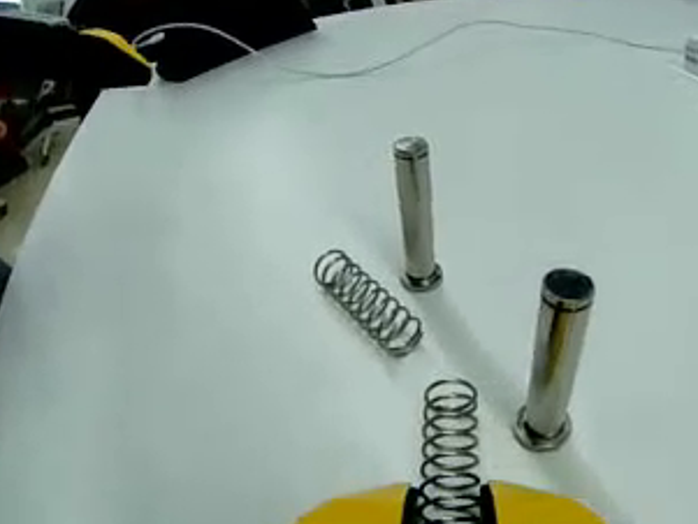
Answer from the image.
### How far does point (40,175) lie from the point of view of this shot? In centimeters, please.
Approximately 258.7 cm.

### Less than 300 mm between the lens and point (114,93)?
no

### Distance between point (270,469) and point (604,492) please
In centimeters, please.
It's about 9.6 cm.

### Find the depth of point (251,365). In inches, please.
Roughly 6.7 in from the viewpoint.

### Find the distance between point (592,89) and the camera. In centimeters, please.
Its depth is about 33.8 cm.

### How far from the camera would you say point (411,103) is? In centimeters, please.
34.8 cm, roughly.

